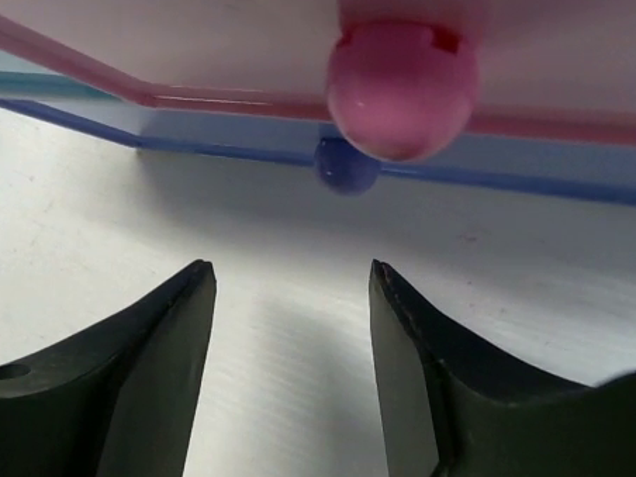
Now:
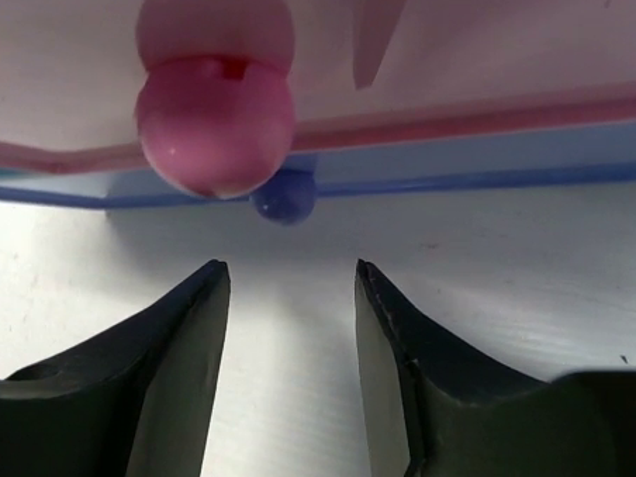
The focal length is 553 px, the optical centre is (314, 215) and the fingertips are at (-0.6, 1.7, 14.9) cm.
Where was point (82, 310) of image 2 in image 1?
[95, 243]
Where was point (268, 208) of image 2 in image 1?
[331, 175]
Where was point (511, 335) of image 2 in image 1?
[534, 337]
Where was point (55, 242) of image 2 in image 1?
[77, 171]
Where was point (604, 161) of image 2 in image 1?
out of view
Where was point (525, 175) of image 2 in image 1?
[576, 187]
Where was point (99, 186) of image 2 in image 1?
[134, 122]
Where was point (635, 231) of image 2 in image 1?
out of view
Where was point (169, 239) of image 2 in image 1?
[199, 188]
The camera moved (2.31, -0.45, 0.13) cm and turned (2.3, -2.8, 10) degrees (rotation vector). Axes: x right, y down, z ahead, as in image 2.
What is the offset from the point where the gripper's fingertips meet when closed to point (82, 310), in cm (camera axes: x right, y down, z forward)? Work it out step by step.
Same point in image 1: (95, 243)
Lens distortion: small
Corrected for the turn = (95, 243) rotated by (-2.3, 2.8, -10) degrees = (135, 299)
Parallax in x = 135 - 82 = 53 px
Pixels from centre = 135 - 314 = -179 px
Depth = (focal length * move right - pixels from centre * move ahead) / parallax = (553 * 2.31 - (-179) * 0.13) / 53 = (1277.43 - (-23.27)) / 53 = 1300.7 / 53 = 24.5 cm
Right of the camera = (x - centre x) * depth / focal length = (82 - 314) * 24.5 / 553 = -10.3 cm
Down from the camera = (y - centre y) * depth / focal length = (310 - 215) * 24.5 / 553 = 4.2 cm
Offset = (right, down, depth) - fingertips = (-10.3, 4.2, 24.5) - (-0.6, 1.7, 14.9) = (-9.7, 2.5, 9.6) cm
Between the fingers? no
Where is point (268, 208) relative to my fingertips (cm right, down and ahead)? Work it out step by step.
Same point in image 1: (331, 175)
Lens distortion: small
Corrected for the turn = (331, 175) rotated by (-2.3, 2.8, -10) degrees = (353, 192)
Parallax in x = 353 - 268 = 85 px
Pixels from centre = 353 - 314 = 39 px
Depth = (focal length * move right - pixels from centre * move ahead) / parallax = (553 * 2.31 - 39 * 0.13) / 85 = (1277.43 - 5.07) / 85 = 1272.36 / 85 = 15.0 cm
Right of the camera = (x - centre x) * depth / focal length = (268 - 314) * 15.0 / 553 = -1.2 cm
Down from the camera = (y - centre y) * depth / focal length = (208 - 215) * 15.0 / 553 = -0.2 cm
Offset = (right, down, depth) - fingertips = (-1.2, -0.2, 15.0) - (-0.6, 1.7, 14.9) = (-0.6, -1.9, 0.1) cm
Between the fingers? maybe
